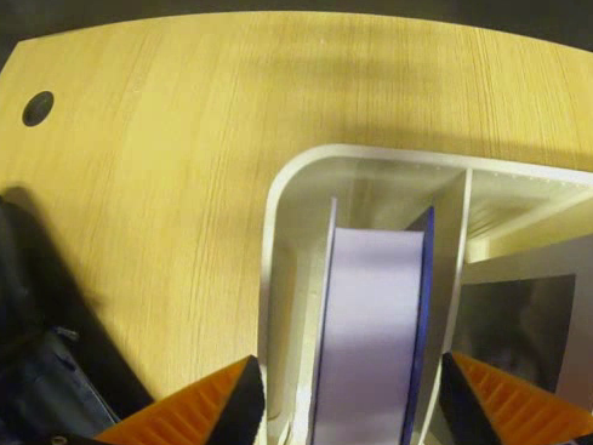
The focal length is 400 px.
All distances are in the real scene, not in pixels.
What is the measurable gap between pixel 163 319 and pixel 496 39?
1.614 feet

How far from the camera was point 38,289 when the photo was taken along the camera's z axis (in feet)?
1.010

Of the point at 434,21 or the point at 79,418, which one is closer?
the point at 79,418

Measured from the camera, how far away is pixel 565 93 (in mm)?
343

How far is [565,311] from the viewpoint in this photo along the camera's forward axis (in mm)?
127

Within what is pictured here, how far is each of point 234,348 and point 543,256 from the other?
0.262 metres

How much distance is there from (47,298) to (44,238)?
0.084 metres

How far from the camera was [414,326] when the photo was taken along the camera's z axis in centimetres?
11.1

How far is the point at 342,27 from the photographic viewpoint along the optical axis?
0.383m

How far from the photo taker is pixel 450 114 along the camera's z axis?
1.152ft

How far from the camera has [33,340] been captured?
285 mm

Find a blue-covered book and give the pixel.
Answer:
(366, 369)

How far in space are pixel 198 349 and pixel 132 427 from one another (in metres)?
0.245

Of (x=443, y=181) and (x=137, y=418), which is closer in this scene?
(x=137, y=418)

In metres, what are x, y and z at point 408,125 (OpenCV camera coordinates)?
(0.106, -0.106, 0.353)

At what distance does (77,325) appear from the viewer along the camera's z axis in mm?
320

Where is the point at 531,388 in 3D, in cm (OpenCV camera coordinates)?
(7.5, 6.4, 10.0)

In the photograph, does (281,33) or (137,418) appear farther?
(281,33)
